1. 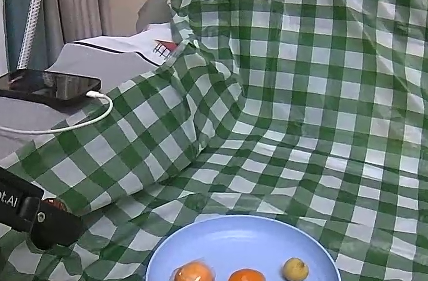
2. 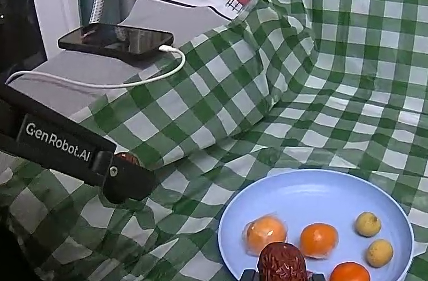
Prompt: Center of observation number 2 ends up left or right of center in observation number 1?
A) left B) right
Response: A)

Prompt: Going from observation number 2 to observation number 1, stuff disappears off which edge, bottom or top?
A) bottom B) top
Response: A)

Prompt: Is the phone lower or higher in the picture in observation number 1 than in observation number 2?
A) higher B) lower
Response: B)

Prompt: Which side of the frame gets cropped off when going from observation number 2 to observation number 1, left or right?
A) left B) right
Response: A)

